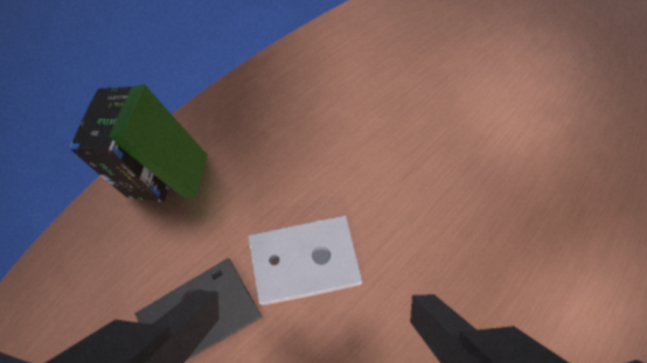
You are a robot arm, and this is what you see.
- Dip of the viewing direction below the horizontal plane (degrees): 64°
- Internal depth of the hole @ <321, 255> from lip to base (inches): 0.4 inches
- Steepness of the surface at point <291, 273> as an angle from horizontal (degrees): 0°
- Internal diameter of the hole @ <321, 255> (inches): 0.7 inches
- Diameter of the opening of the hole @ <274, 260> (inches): 0.4 inches
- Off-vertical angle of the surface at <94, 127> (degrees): 90°
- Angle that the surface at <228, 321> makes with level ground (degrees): 0°
